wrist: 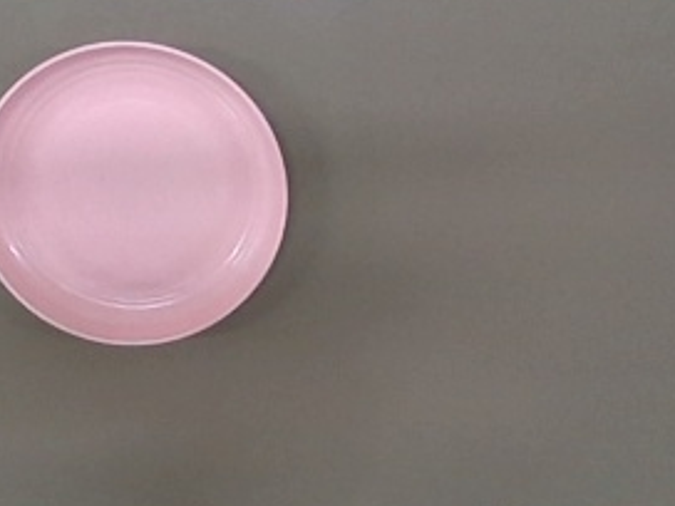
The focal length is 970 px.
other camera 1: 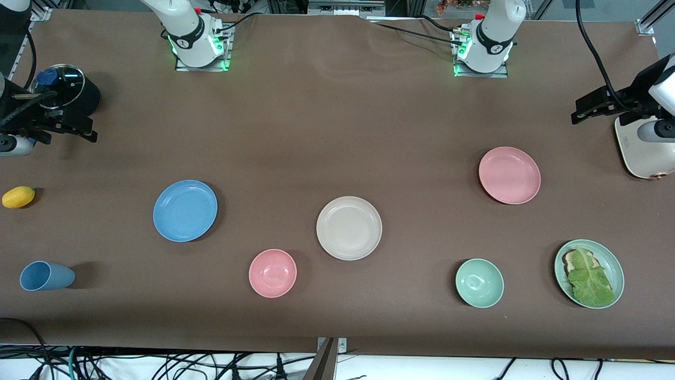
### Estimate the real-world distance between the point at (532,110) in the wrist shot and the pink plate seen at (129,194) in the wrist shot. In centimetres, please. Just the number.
26.6

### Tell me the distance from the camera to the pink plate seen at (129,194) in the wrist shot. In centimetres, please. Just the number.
61.7

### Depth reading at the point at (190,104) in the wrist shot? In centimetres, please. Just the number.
59.9

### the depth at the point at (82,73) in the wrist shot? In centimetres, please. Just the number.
58.3

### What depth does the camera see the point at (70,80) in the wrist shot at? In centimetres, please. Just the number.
58.4

